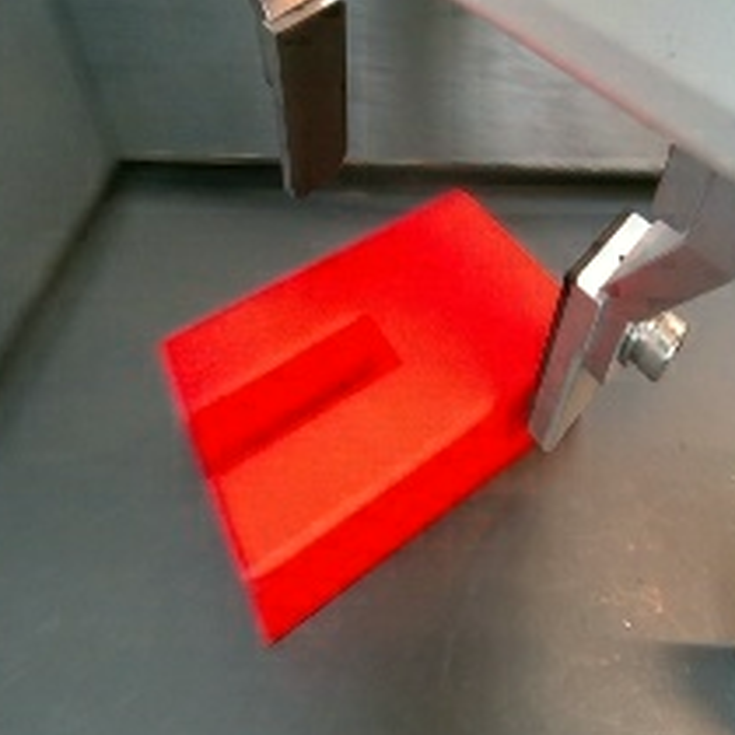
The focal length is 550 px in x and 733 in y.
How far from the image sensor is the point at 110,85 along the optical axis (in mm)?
228

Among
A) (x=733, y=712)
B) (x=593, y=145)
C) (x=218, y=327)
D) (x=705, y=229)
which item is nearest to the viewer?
(x=705, y=229)

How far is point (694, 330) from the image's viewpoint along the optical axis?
17.6 cm

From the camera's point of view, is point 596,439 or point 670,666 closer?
point 670,666

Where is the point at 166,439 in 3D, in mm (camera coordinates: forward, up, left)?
(161, -16, 58)

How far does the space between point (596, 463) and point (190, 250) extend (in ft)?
0.50

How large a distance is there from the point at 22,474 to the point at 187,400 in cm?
5.9

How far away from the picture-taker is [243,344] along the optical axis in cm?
14.5

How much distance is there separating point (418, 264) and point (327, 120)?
4.3cm

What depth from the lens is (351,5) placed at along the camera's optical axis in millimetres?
217

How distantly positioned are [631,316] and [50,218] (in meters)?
0.19

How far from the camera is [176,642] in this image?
128mm

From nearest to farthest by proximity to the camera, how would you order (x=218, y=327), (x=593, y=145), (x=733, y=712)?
(x=733, y=712), (x=218, y=327), (x=593, y=145)

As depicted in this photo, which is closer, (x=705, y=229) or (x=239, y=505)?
(x=705, y=229)

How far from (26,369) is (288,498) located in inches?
4.41

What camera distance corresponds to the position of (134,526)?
0.14 meters

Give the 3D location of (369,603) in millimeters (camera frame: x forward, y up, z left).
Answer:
(131, -43, 0)

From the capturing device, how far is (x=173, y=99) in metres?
0.23

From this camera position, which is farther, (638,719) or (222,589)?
(222,589)

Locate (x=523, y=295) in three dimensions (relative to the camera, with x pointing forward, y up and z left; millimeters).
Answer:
(151, 15, -43)

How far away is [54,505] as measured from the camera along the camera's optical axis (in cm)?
14.9

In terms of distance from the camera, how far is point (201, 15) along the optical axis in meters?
0.22

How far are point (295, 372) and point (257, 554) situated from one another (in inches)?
1.69
